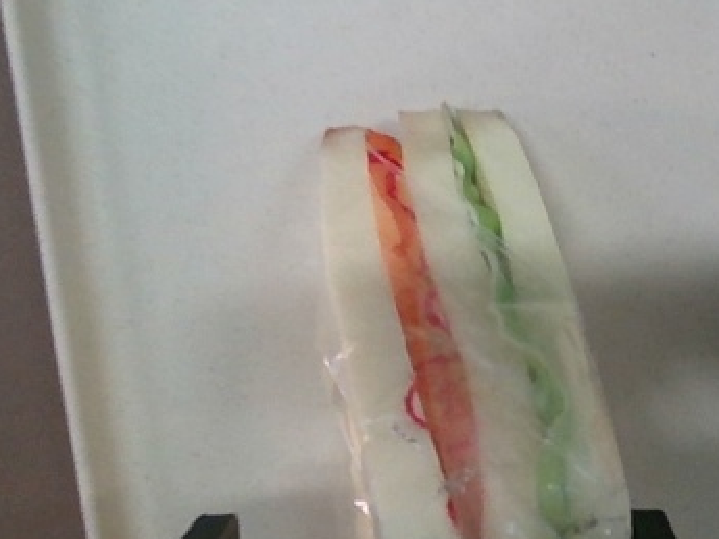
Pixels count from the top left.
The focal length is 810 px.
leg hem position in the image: Not visible.
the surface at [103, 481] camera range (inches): 9
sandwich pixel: [469, 419]
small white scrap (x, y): Not visible.
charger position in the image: Charger not found.
